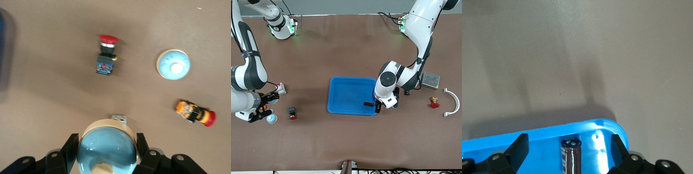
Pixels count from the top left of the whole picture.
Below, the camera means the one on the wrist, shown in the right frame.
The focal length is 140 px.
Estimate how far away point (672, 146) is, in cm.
22.2
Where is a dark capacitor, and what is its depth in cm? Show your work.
Position in the image: (570, 155)
Edge pixels: (561, 155), (581, 155)
Span in the image = 581 - 561 = 20 px
Actual span: about 2.6 cm
Depth = focal length * actual span / span in the image = 140 * 2.6 / 20 = 18.2 cm
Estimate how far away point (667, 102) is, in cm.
21.4
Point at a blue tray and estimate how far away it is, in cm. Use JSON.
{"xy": [534, 133], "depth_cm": 17.7}
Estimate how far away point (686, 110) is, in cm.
21.7
